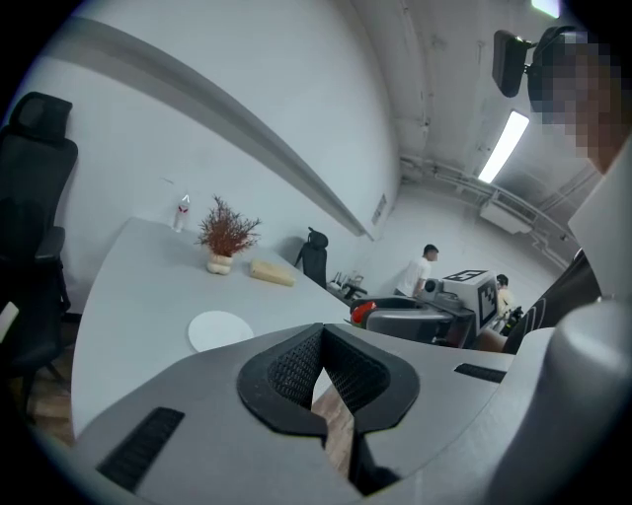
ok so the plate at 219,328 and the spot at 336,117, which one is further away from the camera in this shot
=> spot at 336,117
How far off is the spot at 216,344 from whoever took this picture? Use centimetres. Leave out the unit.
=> 26.1
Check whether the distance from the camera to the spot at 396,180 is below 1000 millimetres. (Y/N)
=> N
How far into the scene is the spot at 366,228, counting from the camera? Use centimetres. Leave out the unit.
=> 251.1
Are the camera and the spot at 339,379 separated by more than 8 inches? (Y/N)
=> N
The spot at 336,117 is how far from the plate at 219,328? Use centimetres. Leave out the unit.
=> 153.5
